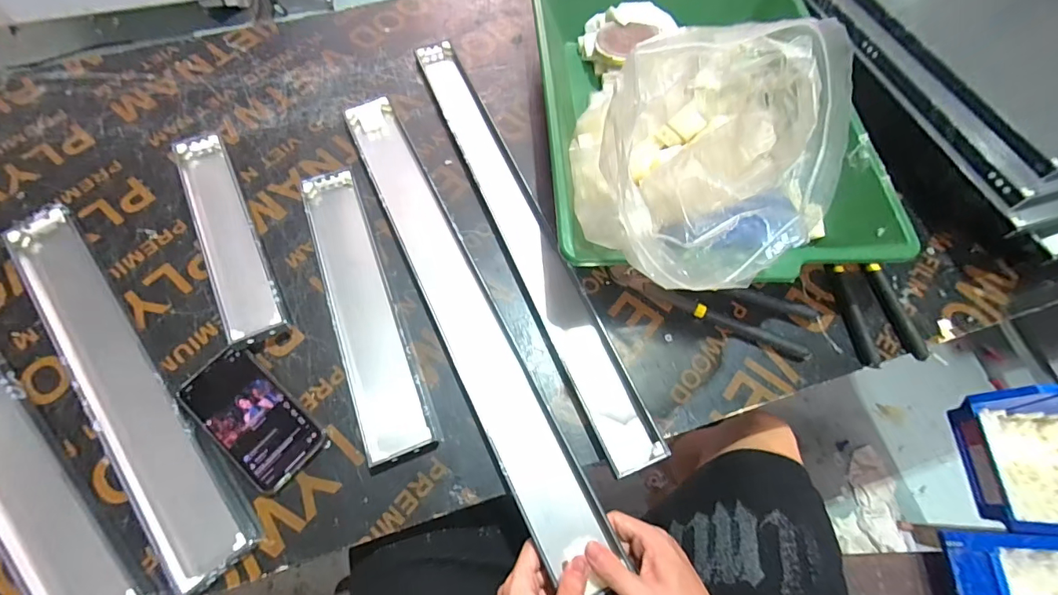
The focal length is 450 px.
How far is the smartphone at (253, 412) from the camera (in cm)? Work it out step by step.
Edge pixels: (204, 366), (301, 470)
True size across the view ≈ 14.5 cm
Apparent size = √((301 - 204)² + (470 - 366)²) = 142 px
Depth = focal length · true size / apparent size = 450 · 14.5 / 142 = 46.0 cm
